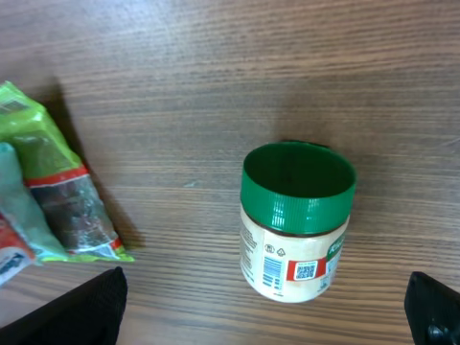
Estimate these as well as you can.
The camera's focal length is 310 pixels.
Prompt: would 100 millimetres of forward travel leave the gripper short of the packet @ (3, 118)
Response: Yes

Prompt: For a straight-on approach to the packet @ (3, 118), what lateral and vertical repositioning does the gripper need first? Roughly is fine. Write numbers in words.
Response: Two hundred six millimetres to the left, nine millimetres up

